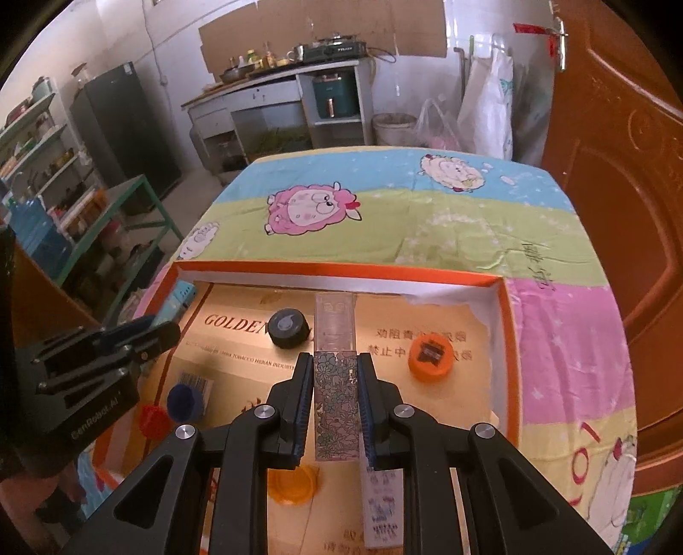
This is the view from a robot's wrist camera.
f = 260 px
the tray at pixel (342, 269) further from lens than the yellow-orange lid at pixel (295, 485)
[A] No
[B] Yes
B
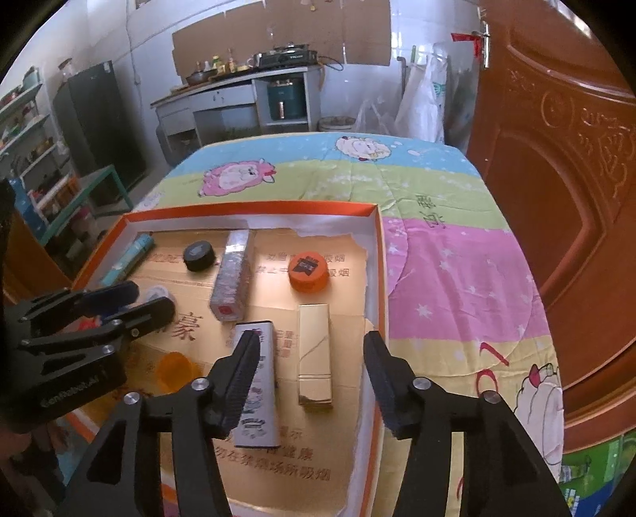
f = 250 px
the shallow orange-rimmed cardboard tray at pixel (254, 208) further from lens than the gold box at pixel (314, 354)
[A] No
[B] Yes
B
